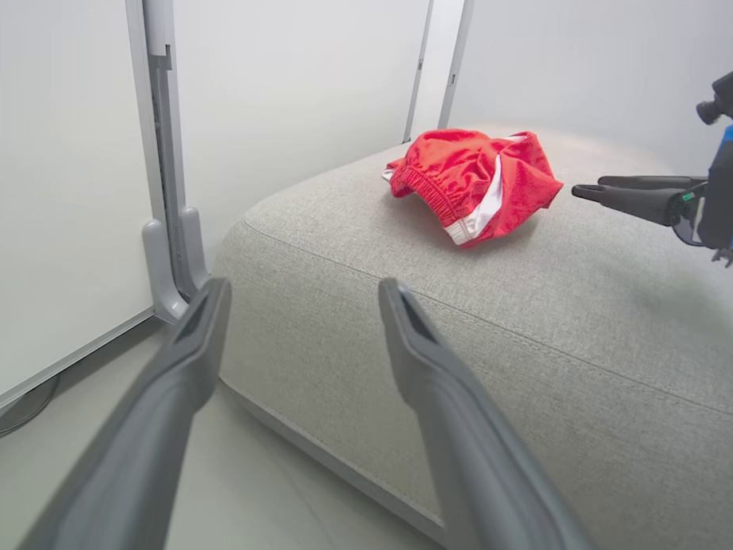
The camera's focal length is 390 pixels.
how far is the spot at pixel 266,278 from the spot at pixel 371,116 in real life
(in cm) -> 93.7
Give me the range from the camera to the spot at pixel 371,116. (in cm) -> 119.3
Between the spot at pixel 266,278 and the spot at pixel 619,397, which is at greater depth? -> spot at pixel 266,278
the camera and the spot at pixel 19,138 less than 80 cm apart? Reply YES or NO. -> YES
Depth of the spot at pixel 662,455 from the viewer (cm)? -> 28.0
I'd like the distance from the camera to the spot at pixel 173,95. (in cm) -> 57.0
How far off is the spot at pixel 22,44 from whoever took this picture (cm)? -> 36.8
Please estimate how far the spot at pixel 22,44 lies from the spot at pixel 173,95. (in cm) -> 21.7
